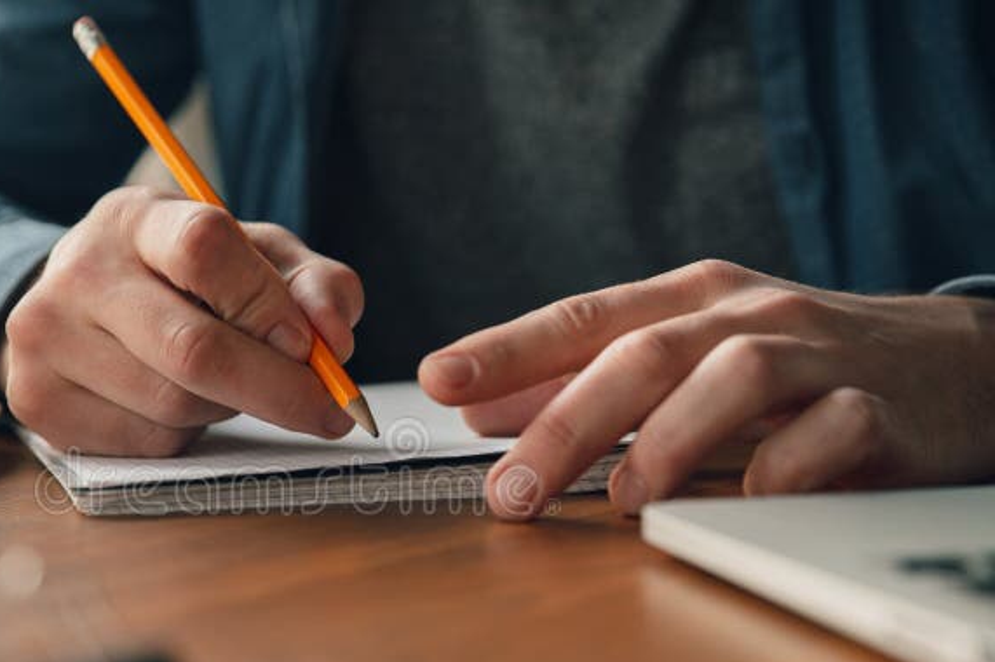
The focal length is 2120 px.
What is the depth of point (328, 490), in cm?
61.9
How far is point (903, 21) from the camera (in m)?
0.914
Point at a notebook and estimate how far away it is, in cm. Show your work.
Pixel: (305, 466)
Edge pixels: (60, 481), (624, 445)
Size in the image = sqrt((624 - 60)**2 + (481 - 445)**2) = 565 px
Physical size ~ 16.6 cm
Depth = focal length * physical size / size in the image = 2120 * 16.6 / 565 = 62.3 cm
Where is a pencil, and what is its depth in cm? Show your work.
Pixel: (204, 194)
Edge pixels: (79, 20), (379, 434)
Size in the image = sqrt((379 - 79)**2 + (434 - 20)**2) = 511 px
Physical size ~ 16.9 cm
Depth = focal length * physical size / size in the image = 2120 * 16.9 / 511 = 70.1 cm
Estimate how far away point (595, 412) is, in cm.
57.9
